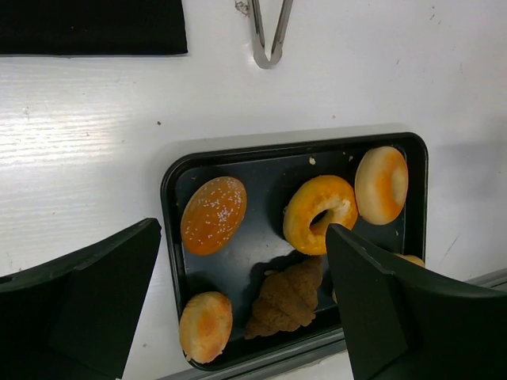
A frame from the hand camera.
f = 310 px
Is it a move to the right to line the TCP up with the round glazed bun at (381, 184)? (Use null if it's out of view.) yes
Point to a sesame bun. (Use null if it's out of view.) (214, 214)
Where in the image do you see the dark croissant, and how far from the camera (in cm)? (Use null if it's out of view.) (287, 300), 32.9 cm
Locate a small round bun and estimate the distance from the camera (cm). (Use null if it's out of view.) (206, 325), 29.4 cm
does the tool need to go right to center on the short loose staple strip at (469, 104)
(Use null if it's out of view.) null
